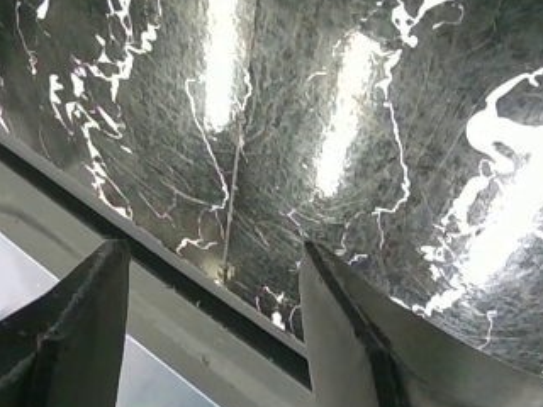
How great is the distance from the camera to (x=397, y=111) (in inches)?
7.22

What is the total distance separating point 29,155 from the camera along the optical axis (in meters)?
0.38

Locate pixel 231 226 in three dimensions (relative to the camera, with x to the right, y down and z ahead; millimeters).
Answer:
(-18, 10, 287)

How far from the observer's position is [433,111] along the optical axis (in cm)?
17.6

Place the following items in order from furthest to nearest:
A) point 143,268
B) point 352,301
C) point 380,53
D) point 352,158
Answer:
point 143,268 → point 352,158 → point 380,53 → point 352,301

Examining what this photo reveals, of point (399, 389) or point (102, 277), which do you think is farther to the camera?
point (102, 277)

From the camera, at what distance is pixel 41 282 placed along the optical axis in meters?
0.55

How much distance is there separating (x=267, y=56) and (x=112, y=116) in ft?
0.36

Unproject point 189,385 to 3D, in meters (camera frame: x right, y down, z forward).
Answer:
(-0.059, 0.129, 0.475)

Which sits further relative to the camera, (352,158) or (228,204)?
(228,204)

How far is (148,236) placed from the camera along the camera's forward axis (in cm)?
35.4

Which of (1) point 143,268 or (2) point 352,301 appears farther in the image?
(1) point 143,268

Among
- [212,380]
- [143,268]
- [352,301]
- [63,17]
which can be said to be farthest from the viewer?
[212,380]

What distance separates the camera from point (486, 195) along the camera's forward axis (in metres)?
0.19

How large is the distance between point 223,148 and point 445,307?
0.10 meters

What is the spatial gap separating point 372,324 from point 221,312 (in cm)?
27.6

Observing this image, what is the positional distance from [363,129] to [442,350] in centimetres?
11.7

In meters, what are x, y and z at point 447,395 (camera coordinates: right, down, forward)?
(0.016, 0.018, 0.065)

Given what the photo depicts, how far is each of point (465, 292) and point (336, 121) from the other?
0.234ft

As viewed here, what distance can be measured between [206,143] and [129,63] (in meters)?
0.04

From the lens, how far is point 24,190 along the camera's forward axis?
423 mm

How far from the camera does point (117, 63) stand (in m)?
0.25

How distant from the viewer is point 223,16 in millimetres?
199
